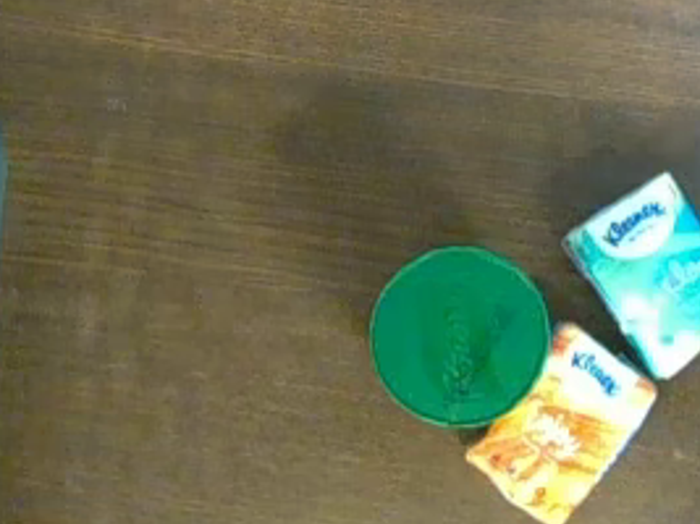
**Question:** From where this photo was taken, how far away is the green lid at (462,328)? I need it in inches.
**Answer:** Approx. 12.2in.

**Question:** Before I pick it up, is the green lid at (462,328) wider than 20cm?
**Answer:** No.

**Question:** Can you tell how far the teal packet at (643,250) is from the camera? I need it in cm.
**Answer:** Approx. 36.1cm.

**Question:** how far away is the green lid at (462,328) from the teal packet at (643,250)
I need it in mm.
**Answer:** Approx. 101mm.

